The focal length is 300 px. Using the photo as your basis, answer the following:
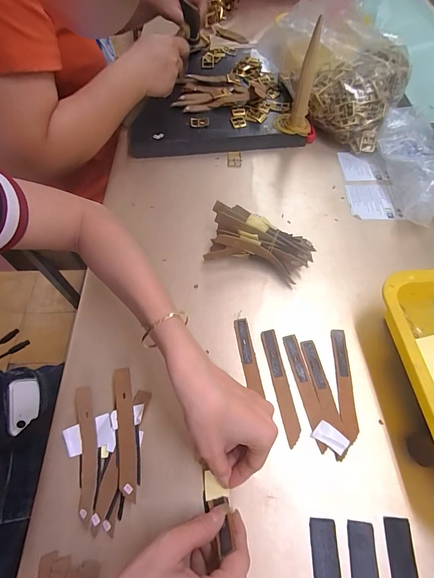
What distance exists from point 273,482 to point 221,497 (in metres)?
0.053

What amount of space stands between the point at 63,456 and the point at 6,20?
0.471m

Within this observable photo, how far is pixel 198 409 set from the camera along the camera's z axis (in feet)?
0.792

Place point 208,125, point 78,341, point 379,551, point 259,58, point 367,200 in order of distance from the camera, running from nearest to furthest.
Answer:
point 379,551 → point 78,341 → point 367,200 → point 208,125 → point 259,58

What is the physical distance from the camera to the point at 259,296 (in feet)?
1.271

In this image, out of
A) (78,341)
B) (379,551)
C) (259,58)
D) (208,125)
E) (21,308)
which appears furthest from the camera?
(21,308)

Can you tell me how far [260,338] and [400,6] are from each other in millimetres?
1120

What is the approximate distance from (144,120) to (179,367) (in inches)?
17.59

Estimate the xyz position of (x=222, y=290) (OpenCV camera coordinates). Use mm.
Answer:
(7, 2, 393)

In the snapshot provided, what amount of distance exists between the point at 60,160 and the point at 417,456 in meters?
0.589

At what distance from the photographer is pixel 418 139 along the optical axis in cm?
46.6

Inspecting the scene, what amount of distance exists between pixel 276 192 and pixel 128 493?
0.437 m

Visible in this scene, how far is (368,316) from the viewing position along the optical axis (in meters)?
0.375

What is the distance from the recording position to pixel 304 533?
27.2 cm

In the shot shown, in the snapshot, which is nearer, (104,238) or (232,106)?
(104,238)

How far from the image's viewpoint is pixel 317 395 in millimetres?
328

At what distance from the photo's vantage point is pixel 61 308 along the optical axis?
3.799ft

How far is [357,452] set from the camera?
0.303 m

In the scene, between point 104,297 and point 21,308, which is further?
point 21,308

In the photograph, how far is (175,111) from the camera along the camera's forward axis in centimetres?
53.0

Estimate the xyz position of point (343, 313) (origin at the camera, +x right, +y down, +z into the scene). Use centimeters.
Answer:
(16.2, 3.1, 38.0)

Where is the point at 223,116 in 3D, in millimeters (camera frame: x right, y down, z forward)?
(12, -311, 536)

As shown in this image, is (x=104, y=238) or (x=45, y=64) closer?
(x=104, y=238)
